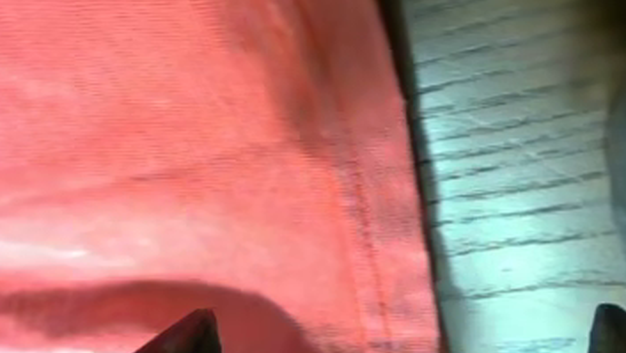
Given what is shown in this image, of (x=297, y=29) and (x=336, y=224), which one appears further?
(x=336, y=224)

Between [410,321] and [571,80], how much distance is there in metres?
0.073

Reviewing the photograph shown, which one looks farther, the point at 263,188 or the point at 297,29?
the point at 263,188

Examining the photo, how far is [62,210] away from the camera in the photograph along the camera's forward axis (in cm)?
15.4

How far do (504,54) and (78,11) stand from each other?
0.282ft

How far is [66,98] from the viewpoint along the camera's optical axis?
0.442 feet

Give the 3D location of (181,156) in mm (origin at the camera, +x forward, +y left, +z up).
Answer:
(137, 29, 5)

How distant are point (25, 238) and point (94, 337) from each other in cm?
3.3

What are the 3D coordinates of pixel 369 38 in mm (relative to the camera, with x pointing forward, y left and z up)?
(112, -11, 27)

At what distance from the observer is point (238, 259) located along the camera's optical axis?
0.150 meters

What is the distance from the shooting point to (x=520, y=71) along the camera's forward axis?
108 millimetres

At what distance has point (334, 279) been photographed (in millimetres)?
145

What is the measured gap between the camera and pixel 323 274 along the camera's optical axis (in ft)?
0.475

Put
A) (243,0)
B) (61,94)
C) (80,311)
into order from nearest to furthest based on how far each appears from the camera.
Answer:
1. (243,0)
2. (61,94)
3. (80,311)

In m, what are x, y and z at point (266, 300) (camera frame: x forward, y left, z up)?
(0.156, 0.011, -0.032)

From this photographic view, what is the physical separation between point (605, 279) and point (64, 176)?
0.429 ft

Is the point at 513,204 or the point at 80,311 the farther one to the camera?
the point at 80,311

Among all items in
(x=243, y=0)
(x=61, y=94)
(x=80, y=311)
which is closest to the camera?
(x=243, y=0)

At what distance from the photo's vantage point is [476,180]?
0.404ft

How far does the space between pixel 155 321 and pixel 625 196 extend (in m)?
0.123

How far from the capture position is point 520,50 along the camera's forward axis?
0.348 ft

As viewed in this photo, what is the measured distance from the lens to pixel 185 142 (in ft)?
0.442
